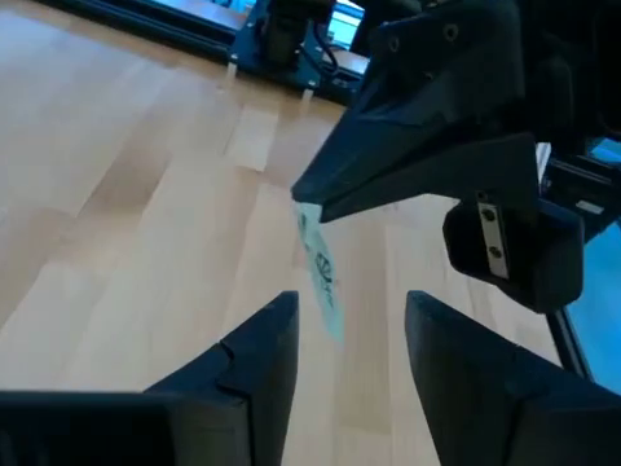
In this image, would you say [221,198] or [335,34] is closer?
[221,198]

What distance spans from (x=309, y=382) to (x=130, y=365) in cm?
13.0

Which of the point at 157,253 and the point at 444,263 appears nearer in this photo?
the point at 157,253

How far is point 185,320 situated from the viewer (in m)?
0.316

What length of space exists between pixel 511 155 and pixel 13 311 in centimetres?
31.4

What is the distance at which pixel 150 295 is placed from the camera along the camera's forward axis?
0.320 m

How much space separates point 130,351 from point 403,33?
26.0 centimetres

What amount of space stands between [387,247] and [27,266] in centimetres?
32.1

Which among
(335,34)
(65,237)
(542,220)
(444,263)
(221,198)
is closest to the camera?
(542,220)

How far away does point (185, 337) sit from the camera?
1.008 feet

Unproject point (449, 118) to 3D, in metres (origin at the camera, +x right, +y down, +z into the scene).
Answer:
(0.046, -0.038, 0.140)

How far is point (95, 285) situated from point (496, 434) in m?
0.313

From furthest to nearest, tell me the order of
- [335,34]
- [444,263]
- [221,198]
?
1. [335,34]
2. [444,263]
3. [221,198]

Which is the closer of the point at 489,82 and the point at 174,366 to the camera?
the point at 489,82

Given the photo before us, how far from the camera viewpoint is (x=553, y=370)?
6.5 cm

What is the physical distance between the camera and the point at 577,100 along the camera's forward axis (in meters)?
0.153

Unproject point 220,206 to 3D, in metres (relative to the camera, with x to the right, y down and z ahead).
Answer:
(-0.087, -0.026, 0.404)

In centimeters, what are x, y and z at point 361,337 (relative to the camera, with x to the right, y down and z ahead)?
(4.3, 8.9, 35.7)

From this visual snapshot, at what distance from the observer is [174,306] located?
32.1 cm

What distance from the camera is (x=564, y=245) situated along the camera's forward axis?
0.573 ft

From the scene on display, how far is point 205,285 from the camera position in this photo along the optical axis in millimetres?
342

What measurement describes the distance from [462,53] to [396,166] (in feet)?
0.137

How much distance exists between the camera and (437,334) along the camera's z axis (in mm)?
82
